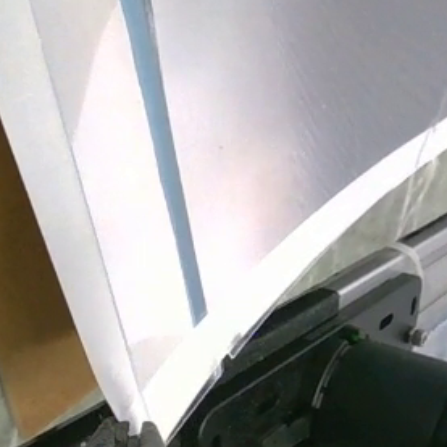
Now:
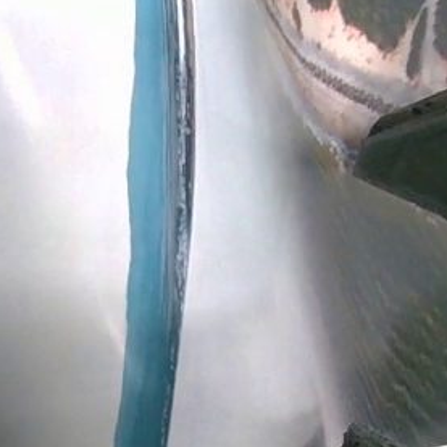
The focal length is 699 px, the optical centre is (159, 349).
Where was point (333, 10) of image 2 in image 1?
out of view
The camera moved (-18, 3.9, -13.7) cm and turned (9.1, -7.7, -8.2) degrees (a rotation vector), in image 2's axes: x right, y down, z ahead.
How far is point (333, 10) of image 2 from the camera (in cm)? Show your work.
Match in image 1: out of view, so can't triangulate
Depth by eye ≈ 20.2 cm
